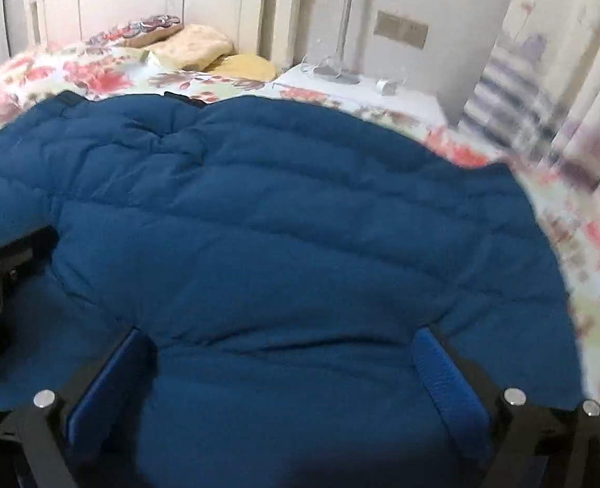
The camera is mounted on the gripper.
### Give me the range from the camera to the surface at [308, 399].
10.2 centimetres.

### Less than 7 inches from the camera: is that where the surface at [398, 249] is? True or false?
true

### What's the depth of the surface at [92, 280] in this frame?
Depth: 11.9 centimetres.

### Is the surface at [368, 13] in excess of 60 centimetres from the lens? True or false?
true

